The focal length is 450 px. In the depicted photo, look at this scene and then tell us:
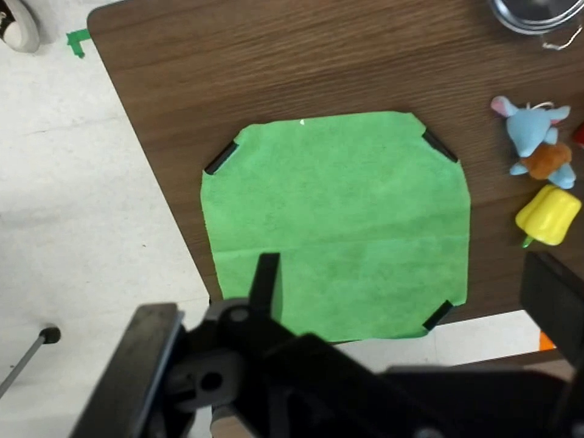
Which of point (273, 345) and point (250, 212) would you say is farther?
point (250, 212)

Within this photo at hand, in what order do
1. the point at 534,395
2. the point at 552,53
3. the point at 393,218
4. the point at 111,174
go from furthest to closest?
the point at 111,174 > the point at 393,218 > the point at 552,53 > the point at 534,395

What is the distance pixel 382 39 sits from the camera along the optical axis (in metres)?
0.404

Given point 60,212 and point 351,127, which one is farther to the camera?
point 60,212

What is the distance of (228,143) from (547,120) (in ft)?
1.018

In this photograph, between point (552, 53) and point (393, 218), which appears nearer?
point (552, 53)

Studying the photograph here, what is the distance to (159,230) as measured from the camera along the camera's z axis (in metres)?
1.356

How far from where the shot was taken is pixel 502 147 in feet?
1.435

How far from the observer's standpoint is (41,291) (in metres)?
1.502

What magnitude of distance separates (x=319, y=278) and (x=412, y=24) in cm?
29.2

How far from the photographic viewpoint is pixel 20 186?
1330mm

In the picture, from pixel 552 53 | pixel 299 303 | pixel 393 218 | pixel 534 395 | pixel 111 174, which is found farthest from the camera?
pixel 111 174

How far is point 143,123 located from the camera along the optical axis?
467 mm

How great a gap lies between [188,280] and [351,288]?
3.248 feet

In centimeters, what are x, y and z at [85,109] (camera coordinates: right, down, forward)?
(-53.0, -28.4, 120.7)

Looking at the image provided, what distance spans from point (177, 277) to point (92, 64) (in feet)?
2.113

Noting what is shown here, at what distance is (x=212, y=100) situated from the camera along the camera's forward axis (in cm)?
44.8

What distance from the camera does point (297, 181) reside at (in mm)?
476

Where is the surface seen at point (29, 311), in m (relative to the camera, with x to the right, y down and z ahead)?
(-0.855, 0.303, 1.545)

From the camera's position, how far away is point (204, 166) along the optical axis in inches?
19.00

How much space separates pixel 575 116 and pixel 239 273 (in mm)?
396

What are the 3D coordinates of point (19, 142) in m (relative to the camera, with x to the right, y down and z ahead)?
(-0.725, -0.206, 1.268)

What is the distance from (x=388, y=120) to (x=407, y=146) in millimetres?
34
